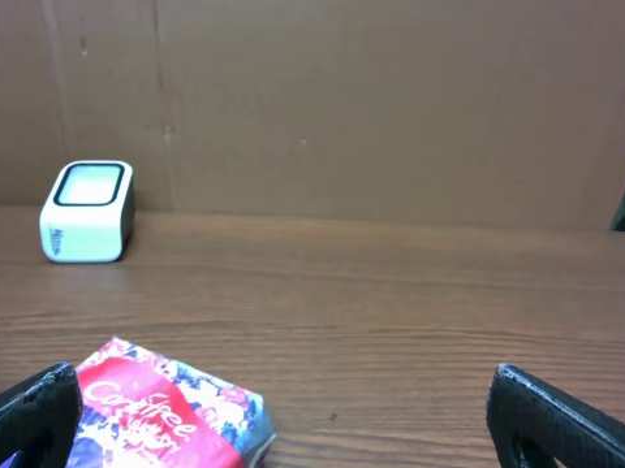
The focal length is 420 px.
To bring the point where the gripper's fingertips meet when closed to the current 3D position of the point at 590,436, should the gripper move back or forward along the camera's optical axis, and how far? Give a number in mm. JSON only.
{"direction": "back", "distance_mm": 27}

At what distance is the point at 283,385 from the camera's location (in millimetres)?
331

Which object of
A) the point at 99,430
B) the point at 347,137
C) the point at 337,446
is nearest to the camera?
the point at 99,430

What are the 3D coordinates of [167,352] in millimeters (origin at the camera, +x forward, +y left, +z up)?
(353, 124, -102)

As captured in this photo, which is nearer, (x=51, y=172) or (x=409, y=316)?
(x=409, y=316)

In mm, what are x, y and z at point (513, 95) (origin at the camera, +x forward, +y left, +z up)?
(565, -260, 180)

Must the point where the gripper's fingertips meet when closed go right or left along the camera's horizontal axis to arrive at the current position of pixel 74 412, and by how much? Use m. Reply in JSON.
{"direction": "left", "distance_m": 0.046}

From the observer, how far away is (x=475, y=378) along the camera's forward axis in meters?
0.354

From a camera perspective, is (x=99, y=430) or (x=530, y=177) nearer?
(x=99, y=430)

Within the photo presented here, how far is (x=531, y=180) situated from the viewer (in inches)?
24.23

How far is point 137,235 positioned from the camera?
1.783 feet

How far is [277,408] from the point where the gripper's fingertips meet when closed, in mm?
236

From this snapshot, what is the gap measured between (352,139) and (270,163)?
11.9 cm

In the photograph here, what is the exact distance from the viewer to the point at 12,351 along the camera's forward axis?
340 mm

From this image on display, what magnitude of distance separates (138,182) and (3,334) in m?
0.301

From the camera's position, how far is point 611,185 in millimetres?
621

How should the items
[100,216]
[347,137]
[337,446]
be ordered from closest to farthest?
[337,446] < [100,216] < [347,137]

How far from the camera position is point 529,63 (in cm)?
54.8

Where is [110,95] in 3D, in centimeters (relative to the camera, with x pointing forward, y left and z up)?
(55.4, 27.6, 18.9)

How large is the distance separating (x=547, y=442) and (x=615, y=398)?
343mm

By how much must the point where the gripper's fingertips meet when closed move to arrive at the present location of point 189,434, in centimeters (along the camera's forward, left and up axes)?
(12.0, 5.7, -7.0)

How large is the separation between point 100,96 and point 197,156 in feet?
0.496

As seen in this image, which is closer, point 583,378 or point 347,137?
point 583,378

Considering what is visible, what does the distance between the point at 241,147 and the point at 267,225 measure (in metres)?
0.116

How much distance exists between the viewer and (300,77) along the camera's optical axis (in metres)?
0.550

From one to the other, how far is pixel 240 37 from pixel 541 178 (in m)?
0.455

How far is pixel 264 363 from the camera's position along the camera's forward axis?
350mm
